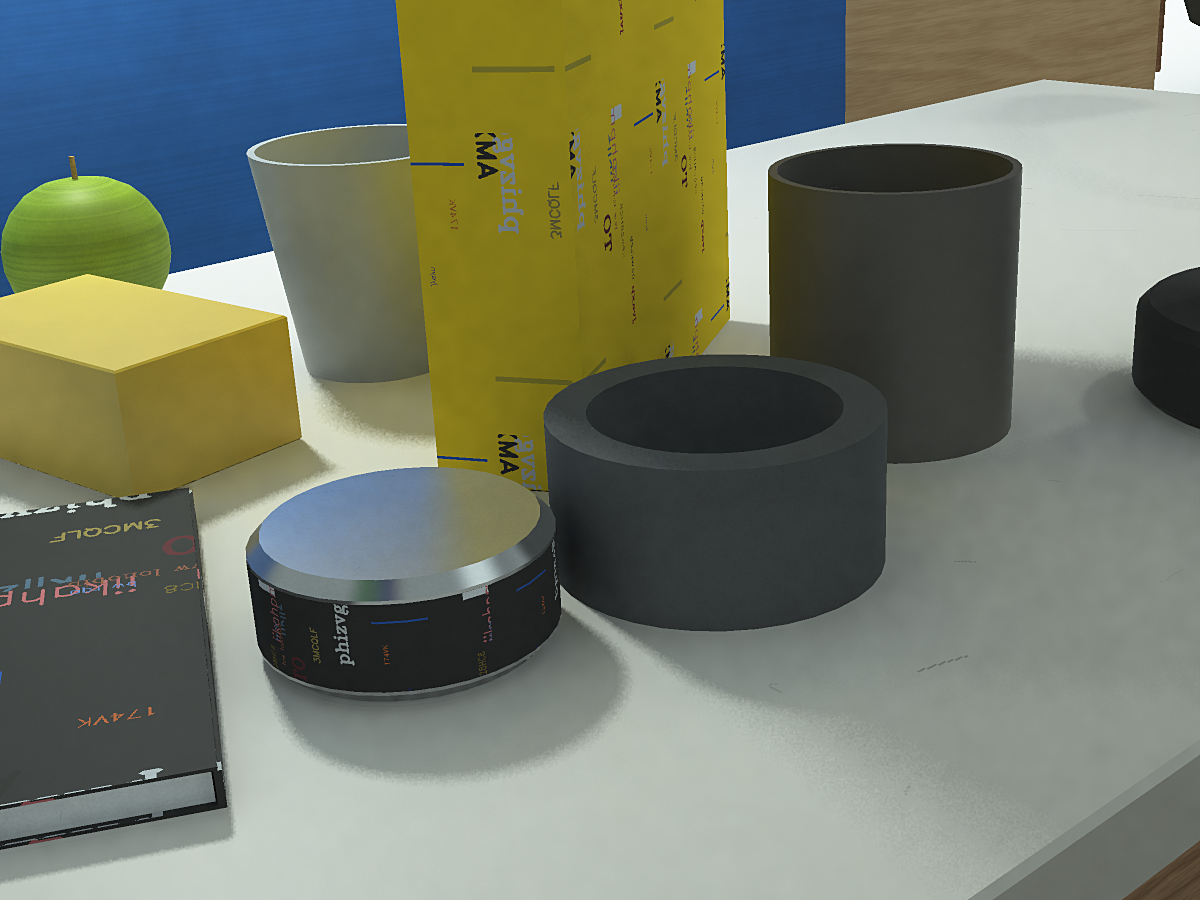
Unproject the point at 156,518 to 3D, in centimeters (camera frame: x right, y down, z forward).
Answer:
(-14.1, 2.2, 51.8)

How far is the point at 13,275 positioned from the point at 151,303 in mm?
153

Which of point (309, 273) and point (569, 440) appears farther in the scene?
point (309, 273)

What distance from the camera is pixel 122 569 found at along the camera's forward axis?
1.582 feet

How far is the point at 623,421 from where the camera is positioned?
0.511 metres

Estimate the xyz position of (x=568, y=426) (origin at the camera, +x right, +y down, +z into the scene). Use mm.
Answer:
(-9, -7, 471)

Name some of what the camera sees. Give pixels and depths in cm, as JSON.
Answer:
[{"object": "mug", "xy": [903, 283], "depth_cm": 53.7}, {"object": "box", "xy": [140, 384], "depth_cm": 55.0}]

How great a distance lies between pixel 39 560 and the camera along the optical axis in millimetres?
491

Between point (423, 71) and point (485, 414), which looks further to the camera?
point (485, 414)

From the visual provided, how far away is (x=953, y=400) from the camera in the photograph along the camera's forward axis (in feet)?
1.818

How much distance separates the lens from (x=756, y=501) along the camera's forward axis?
0.438m

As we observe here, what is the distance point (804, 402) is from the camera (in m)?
0.506

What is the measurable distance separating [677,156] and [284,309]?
0.244 meters

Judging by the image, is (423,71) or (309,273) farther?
(309,273)

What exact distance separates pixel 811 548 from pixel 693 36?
0.268m

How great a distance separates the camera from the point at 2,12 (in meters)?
0.986

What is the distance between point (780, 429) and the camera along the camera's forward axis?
0.516 m

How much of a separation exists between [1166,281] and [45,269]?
0.476 m
